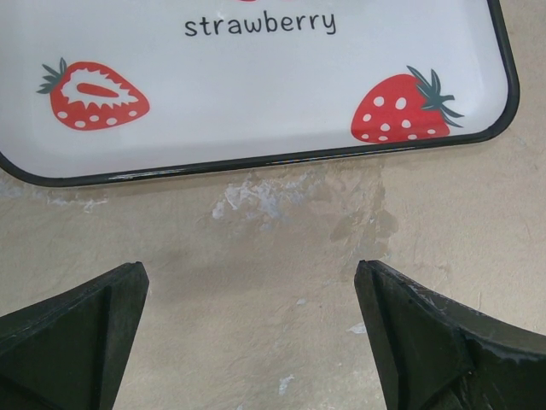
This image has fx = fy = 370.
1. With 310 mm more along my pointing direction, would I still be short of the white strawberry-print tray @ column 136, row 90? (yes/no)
No
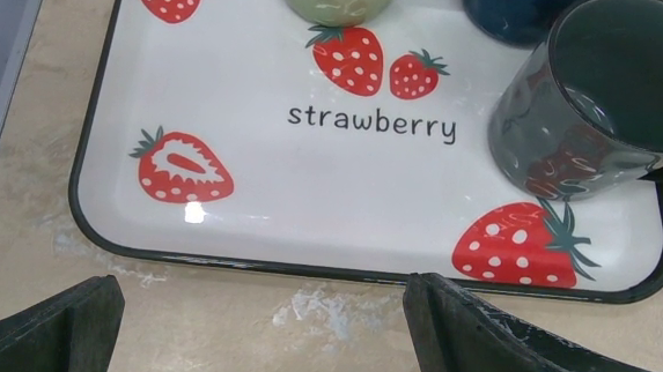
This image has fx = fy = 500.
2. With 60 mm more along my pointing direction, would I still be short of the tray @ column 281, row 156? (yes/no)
Yes
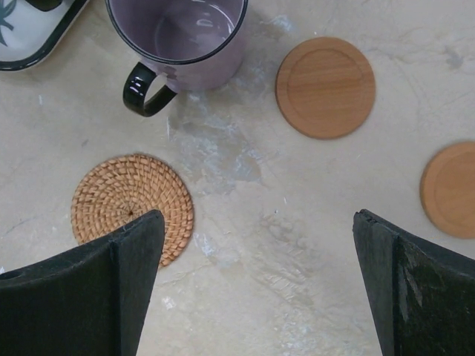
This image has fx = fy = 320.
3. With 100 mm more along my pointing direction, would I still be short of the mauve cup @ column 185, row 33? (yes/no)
Yes
